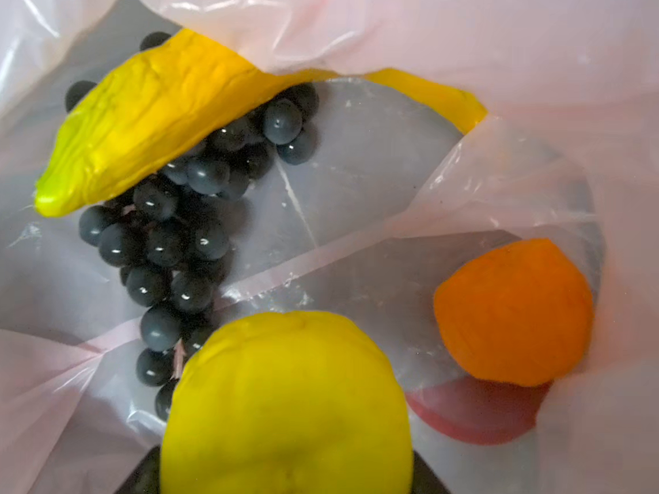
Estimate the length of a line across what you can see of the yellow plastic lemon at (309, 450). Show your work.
Real span ≈ 5.2 cm
Edges: (162, 450), (411, 450)
Span in the image = 411 - 162 = 249 px
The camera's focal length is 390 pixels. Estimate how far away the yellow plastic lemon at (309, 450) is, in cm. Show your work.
Depth = focal length * real span / span in the image = 390 * 5.2 / 249 = 8.1 cm
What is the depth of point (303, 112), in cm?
18.0
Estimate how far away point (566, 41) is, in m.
0.071
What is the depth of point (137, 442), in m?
0.194
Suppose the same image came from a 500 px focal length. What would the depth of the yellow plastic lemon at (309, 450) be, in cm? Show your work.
Depth = focal length * real span / span in the image = 500 * 5.2 / 249 = 10.4 cm
